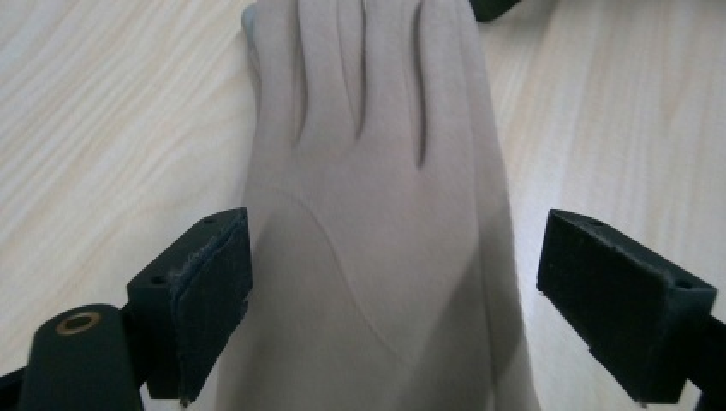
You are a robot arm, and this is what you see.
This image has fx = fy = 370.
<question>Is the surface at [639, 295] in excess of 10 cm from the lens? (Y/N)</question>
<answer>N</answer>
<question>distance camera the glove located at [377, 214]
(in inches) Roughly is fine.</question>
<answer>It's 5 in away.</answer>
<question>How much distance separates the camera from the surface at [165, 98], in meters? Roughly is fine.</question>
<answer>Somewhere near 0.16 m.</answer>
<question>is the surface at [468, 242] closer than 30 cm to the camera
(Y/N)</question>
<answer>Y</answer>
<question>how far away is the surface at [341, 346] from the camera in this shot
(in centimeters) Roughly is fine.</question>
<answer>Estimated at 11 cm.</answer>
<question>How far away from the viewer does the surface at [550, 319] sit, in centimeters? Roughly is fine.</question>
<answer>The surface at [550, 319] sits about 13 cm away.</answer>
